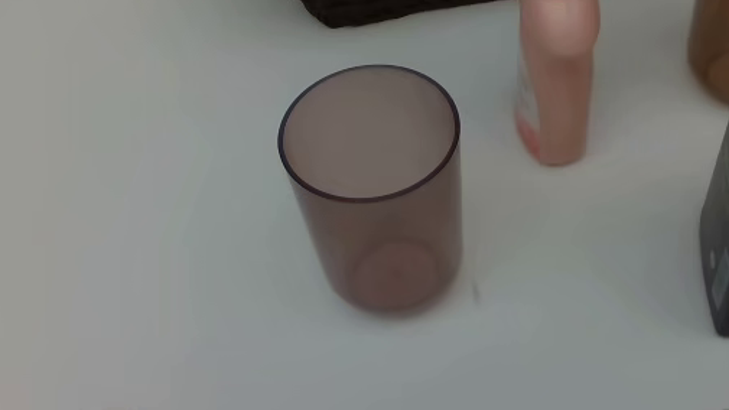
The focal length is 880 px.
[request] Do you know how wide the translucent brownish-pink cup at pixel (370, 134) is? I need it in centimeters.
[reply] 6.8 centimeters
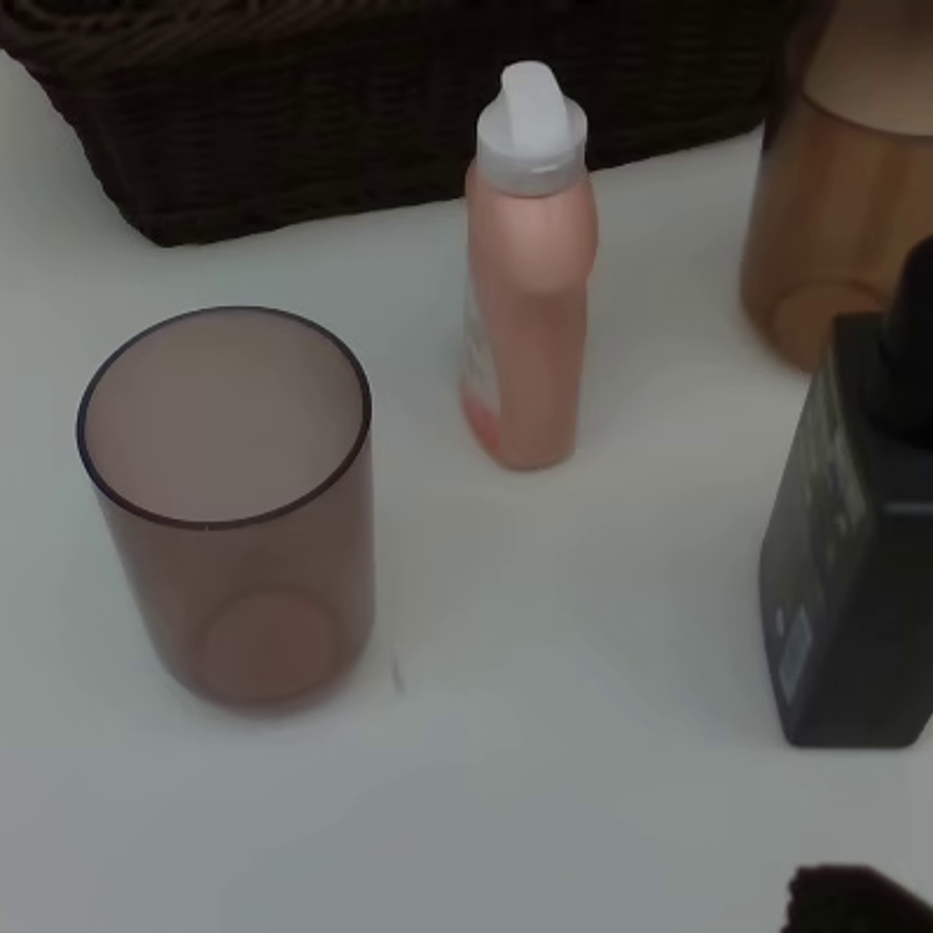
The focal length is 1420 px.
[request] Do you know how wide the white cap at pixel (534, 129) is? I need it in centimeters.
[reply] 2.7 centimeters
